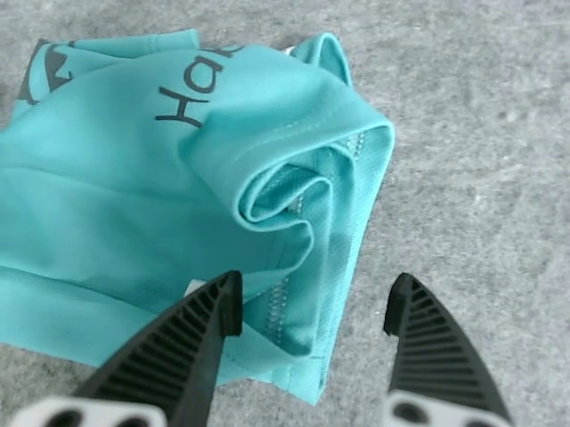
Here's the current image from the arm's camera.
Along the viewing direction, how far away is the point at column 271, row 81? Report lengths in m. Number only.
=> 0.133
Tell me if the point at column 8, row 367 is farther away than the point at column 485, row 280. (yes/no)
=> Yes.
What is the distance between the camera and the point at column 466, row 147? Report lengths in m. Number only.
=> 0.169
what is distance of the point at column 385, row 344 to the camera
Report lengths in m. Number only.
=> 0.165
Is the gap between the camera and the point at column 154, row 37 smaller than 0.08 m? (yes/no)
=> No.
